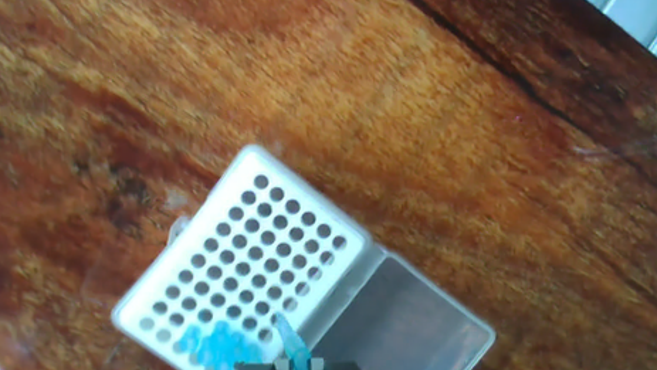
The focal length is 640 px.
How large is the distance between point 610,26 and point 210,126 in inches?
9.96

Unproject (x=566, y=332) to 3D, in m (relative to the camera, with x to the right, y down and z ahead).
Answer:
(0.152, 0.094, 0.414)

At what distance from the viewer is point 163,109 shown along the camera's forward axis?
0.376m

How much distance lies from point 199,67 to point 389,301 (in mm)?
181

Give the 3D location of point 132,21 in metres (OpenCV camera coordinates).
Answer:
(-0.113, -0.094, 0.371)

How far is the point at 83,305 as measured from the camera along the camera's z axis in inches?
14.90

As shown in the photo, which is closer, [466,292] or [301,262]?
[301,262]

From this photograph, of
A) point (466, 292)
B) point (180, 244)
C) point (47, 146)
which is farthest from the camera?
point (466, 292)

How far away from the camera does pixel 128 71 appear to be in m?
0.372

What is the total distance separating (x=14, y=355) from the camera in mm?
376

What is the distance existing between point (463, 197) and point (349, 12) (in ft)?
0.435

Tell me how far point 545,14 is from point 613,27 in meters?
0.044

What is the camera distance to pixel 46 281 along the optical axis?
1.231 feet

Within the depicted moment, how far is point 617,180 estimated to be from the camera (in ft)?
1.347

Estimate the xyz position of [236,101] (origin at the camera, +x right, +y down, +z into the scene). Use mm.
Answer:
(-55, -50, 380)

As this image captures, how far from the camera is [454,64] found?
39.3cm

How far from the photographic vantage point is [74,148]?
1.220 feet

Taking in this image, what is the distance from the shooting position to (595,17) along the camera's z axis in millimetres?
402

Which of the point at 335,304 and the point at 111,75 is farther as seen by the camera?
the point at 111,75

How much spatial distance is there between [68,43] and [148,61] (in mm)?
46

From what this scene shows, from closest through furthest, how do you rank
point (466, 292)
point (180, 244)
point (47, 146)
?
point (180, 244), point (47, 146), point (466, 292)

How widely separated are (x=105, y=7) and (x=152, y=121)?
0.227 feet
